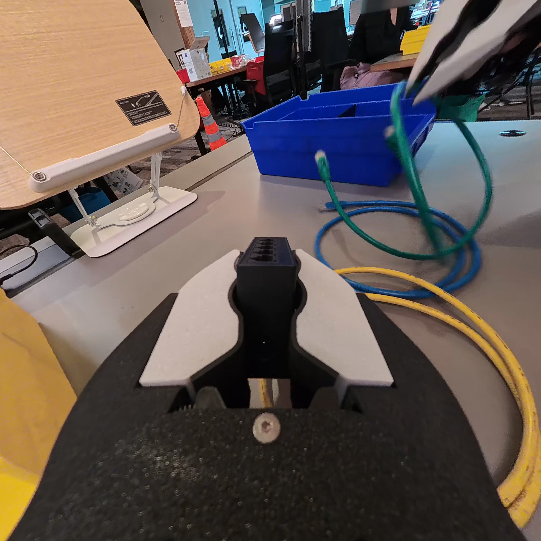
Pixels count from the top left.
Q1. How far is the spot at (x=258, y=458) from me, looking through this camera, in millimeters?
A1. 45 millimeters.

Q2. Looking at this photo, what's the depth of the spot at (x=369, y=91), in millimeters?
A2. 451 millimeters.

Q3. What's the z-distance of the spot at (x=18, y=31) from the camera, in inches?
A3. 11.2 inches.

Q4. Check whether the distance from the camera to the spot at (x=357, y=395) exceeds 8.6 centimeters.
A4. No.

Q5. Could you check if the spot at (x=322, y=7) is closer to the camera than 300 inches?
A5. Yes.

